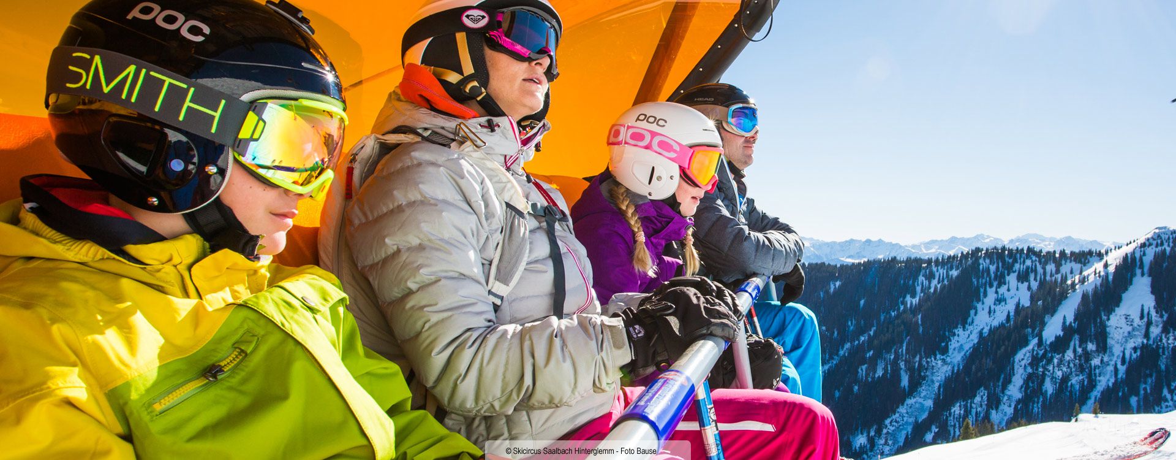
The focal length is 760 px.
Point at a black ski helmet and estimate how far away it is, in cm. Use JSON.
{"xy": [713, 95], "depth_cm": 255.1}
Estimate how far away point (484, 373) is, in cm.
110.1
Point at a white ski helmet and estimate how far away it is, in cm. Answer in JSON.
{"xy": [663, 148], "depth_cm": 196.8}
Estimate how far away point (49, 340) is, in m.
0.79
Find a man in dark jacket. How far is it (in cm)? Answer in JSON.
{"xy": [753, 237], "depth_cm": 211.8}
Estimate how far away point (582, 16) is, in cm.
268.6
